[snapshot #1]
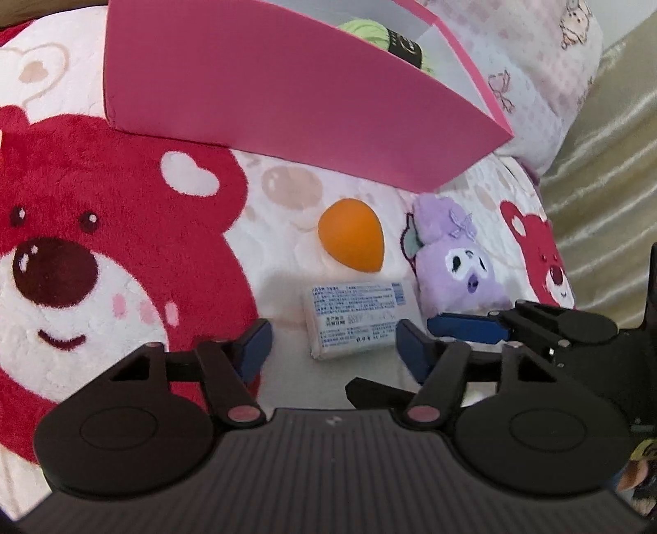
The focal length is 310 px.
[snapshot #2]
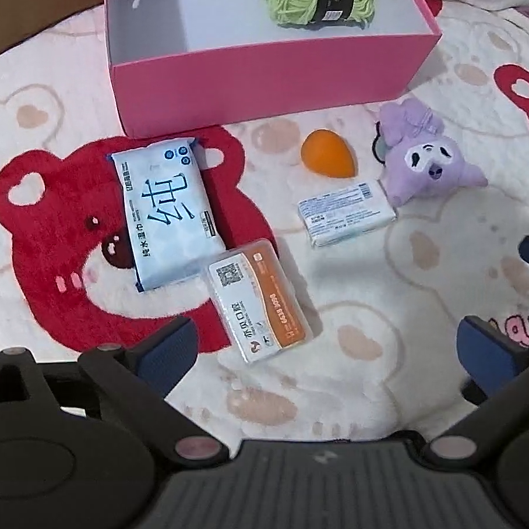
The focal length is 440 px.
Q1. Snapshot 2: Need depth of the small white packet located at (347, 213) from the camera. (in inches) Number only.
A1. 14.8

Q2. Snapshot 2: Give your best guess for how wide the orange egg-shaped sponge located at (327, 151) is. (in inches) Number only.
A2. 1.9

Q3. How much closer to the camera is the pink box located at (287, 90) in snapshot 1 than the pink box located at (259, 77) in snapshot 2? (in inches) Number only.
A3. 7.5

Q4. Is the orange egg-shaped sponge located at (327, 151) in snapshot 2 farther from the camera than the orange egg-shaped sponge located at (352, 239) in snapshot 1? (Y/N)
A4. Y

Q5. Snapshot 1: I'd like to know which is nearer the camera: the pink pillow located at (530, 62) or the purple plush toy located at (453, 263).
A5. purple plush toy

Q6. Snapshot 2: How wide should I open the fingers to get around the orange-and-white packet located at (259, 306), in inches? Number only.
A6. 2.3

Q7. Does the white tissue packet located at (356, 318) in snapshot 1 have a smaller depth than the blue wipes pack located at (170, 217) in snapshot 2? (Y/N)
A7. Y

